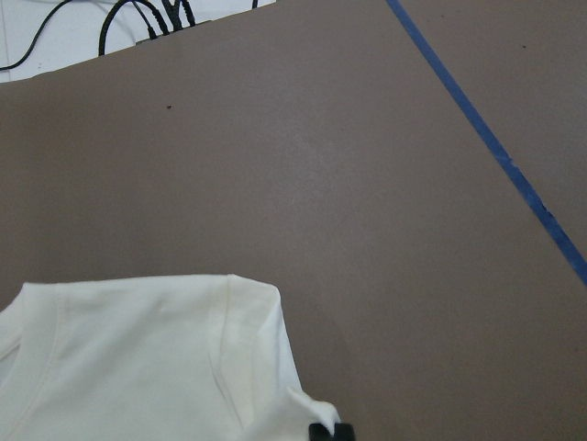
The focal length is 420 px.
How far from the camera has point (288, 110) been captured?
334 millimetres

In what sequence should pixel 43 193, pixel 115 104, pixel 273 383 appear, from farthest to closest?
pixel 115 104 > pixel 43 193 > pixel 273 383

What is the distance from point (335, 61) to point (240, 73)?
0.260ft

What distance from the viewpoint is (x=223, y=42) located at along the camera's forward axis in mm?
369

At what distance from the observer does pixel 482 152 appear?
309mm

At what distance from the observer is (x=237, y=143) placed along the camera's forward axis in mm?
322

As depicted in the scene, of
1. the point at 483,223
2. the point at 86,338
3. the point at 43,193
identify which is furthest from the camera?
the point at 43,193

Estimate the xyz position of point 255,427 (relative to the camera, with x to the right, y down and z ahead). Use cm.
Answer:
(-1.9, 10.0, 20.4)

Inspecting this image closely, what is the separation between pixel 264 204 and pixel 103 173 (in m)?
0.125

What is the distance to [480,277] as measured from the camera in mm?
269

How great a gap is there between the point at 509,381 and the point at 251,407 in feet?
0.484

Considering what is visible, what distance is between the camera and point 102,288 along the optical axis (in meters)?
0.276

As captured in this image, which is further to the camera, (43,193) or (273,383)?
(43,193)

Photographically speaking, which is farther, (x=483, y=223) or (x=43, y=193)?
(x=43, y=193)

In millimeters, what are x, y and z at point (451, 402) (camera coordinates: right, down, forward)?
(88, 103, 238)

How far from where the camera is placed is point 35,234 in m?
0.296

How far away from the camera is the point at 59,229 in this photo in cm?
29.7

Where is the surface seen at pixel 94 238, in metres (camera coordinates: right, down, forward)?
(-0.138, 0.013, 0.293)

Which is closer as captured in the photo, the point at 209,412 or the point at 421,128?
the point at 209,412

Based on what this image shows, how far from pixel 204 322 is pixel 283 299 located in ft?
0.169

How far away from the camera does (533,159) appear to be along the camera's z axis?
30.5cm

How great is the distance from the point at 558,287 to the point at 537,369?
5.4cm

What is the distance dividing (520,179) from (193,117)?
0.812ft
